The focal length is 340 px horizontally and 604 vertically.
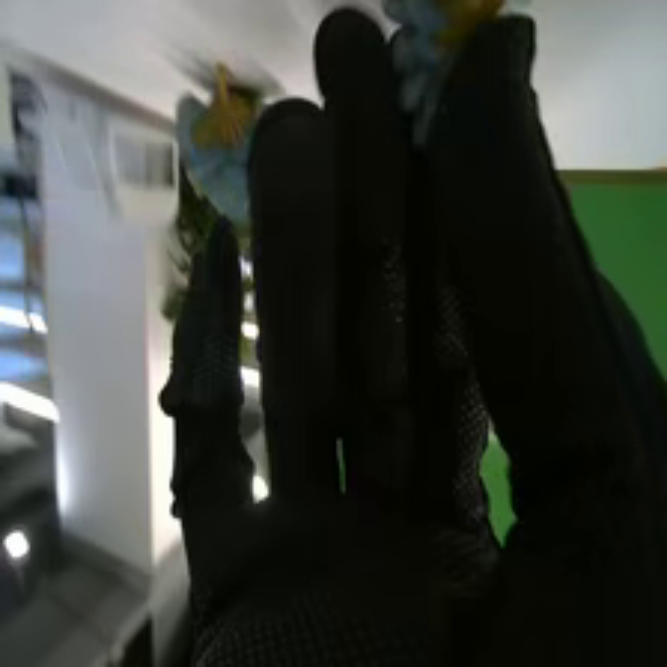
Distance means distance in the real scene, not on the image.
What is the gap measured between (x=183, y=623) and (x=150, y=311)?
5.182 ft

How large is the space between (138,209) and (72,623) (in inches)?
72.32

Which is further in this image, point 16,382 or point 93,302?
point 16,382

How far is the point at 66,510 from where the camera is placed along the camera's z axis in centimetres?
288.5

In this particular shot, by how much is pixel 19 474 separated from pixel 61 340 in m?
1.386

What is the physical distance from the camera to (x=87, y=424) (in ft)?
9.062

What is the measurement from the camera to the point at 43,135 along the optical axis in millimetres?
2614

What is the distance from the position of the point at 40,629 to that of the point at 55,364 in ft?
3.773

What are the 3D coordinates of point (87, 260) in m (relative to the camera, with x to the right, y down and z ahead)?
(-1.969, -0.314, 2.639)

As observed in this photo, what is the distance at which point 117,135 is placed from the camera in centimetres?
232.1

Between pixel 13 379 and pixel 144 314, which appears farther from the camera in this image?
pixel 13 379

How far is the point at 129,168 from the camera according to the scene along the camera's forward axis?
237.9 cm

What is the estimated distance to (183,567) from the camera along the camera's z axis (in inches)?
115.52

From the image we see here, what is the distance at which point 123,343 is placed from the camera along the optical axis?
262.3cm

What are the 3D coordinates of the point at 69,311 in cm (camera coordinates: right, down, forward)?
(-217.8, -9.1, 272.1)

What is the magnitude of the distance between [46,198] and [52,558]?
5.835 feet

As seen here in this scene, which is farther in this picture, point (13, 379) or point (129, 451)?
point (13, 379)

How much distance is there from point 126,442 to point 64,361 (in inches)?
27.36

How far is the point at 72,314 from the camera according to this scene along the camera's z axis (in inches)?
106.91

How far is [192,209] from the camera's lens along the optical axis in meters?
2.660

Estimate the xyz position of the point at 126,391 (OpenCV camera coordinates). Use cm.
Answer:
(-166.4, 27.0, 264.5)
